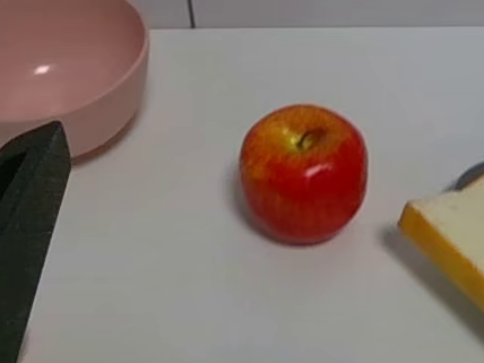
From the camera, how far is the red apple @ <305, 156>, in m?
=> Around 0.418 m.
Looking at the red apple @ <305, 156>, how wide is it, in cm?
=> Probably around 7.3 cm.
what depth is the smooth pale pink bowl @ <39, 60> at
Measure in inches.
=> Close to 22.5 in.
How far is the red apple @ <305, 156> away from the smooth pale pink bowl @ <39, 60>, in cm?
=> Around 26.6 cm, point to point.
